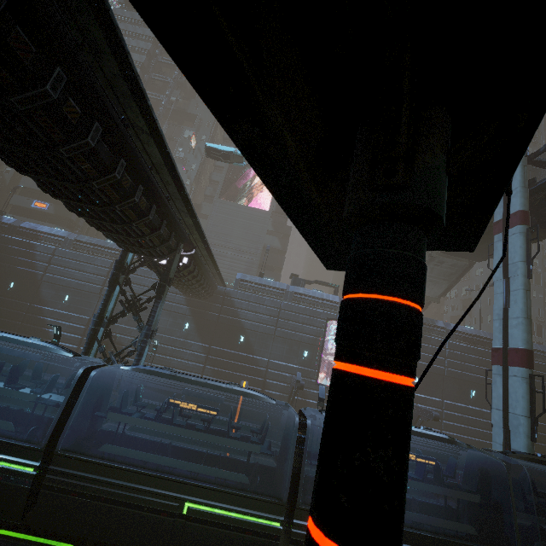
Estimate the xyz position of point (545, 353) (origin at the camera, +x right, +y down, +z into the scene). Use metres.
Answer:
(29.98, 8.87, 30.03)

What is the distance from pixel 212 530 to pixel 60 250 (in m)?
29.6

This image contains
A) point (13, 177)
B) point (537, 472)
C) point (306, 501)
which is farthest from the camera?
point (13, 177)

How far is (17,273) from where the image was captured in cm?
2723

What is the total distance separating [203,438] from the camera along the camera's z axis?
977cm

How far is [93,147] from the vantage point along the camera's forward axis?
6750 mm

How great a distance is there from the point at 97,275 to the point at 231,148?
1896 cm

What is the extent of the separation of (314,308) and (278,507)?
68.2 ft

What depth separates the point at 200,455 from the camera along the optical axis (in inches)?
459

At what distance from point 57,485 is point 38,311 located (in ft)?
78.1

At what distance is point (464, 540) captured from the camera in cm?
1028

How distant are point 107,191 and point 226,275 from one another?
32.2 meters

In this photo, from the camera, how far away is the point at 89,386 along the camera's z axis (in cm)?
1002

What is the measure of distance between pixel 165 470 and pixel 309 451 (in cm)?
590

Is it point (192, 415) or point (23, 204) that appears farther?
point (23, 204)

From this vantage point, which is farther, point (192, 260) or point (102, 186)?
point (192, 260)

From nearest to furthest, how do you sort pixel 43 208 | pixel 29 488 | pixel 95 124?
1. pixel 95 124
2. pixel 29 488
3. pixel 43 208

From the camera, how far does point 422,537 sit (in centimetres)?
936

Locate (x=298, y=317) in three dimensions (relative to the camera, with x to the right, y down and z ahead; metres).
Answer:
(2.61, 4.65, 28.36)

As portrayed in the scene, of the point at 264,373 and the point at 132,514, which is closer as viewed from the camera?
the point at 132,514

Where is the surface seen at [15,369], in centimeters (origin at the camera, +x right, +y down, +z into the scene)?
(-972, 366, 1032)

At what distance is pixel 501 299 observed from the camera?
1781 cm

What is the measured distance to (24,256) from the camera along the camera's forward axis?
90.9ft
